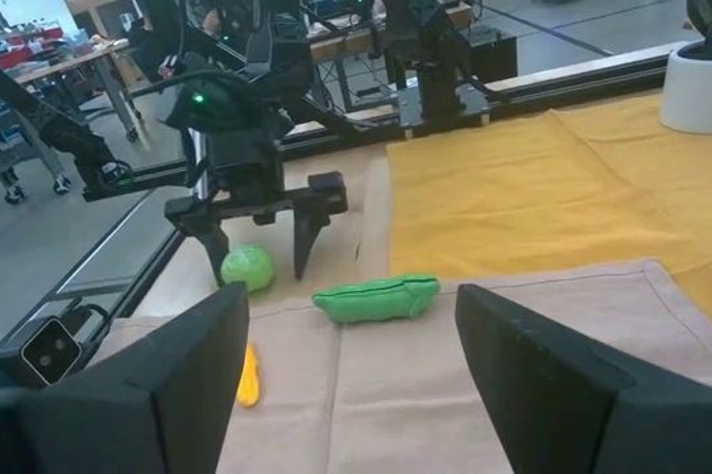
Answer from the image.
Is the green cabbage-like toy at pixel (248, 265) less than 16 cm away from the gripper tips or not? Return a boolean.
False

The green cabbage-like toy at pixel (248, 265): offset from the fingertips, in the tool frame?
7.5 cm left, then 10.8 cm down, then 26.0 cm forward

